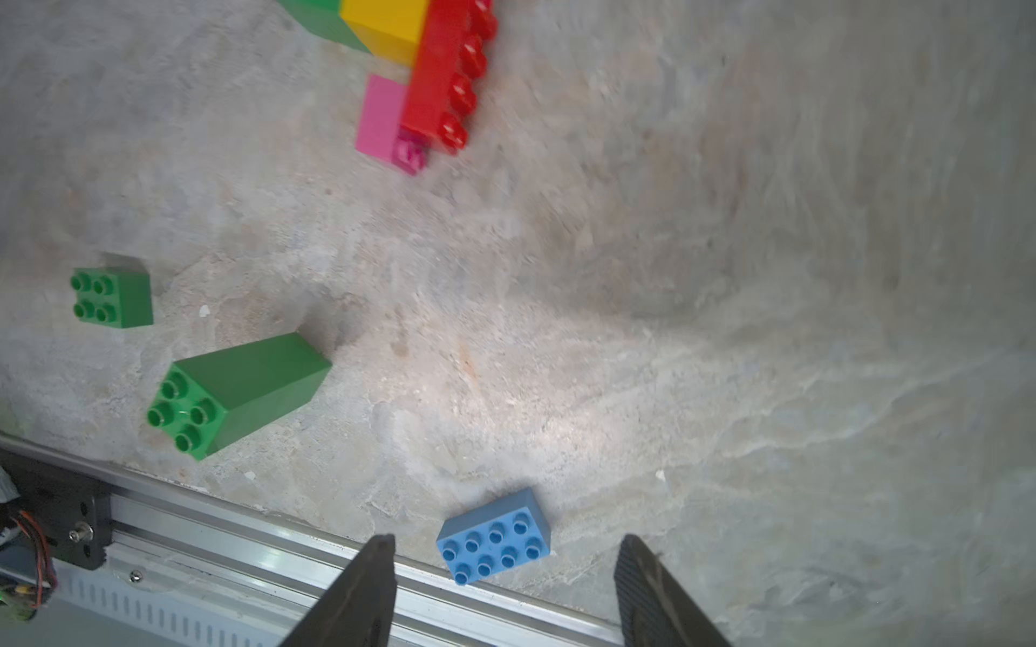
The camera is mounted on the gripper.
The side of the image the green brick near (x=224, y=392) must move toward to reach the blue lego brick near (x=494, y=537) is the right.
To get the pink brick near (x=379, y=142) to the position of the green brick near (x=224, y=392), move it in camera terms 6.9cm left, 11.1cm down and 0.7cm back.
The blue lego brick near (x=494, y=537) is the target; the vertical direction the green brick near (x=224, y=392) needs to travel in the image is down.
